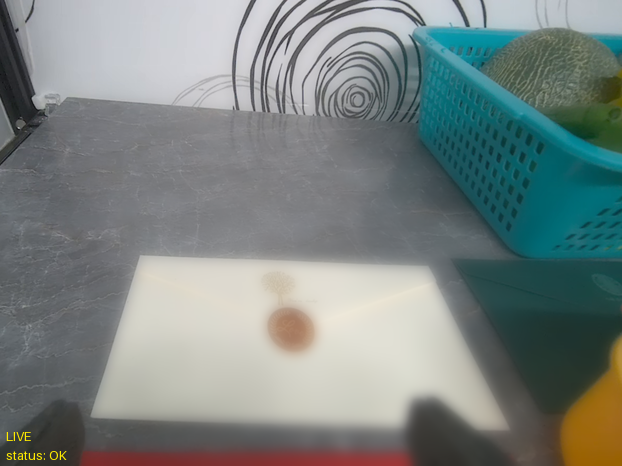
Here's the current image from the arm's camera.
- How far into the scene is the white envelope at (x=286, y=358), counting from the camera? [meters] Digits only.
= 0.215
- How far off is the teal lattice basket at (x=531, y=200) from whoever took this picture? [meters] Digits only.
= 0.288
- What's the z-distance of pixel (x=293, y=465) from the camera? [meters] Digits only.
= 0.178
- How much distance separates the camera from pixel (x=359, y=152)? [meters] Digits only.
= 0.401
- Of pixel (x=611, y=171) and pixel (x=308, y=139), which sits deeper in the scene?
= pixel (x=308, y=139)
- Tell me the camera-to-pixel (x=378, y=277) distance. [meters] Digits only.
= 0.276
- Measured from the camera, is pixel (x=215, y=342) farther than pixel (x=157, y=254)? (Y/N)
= N
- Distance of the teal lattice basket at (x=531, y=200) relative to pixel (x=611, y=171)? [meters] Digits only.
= 0.051
